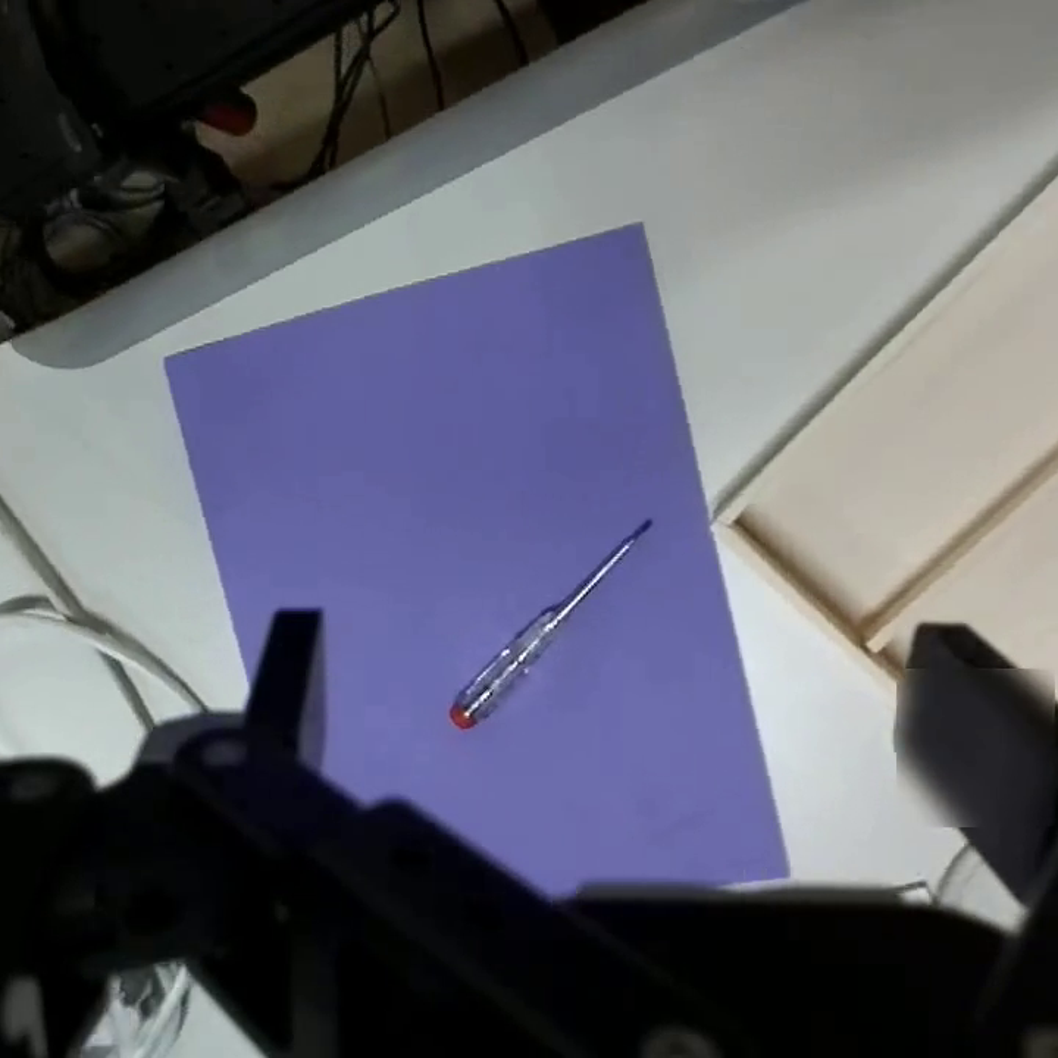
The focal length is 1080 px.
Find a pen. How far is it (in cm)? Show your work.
Position in the image: (526, 644)
Edge pixels: (454, 724), (650, 521)
Span in the image = sqrt((650 - 454)**2 + (724 - 521)**2) = 282 px
True span ~ 14.4 cm
Depth = focal length * true span / span in the image = 1080 * 14.4 / 282 = 55.1 cm
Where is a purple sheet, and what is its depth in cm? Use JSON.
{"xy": [413, 516], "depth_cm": 55.4}
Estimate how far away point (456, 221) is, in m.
0.525
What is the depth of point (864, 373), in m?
0.475
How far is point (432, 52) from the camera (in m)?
1.196
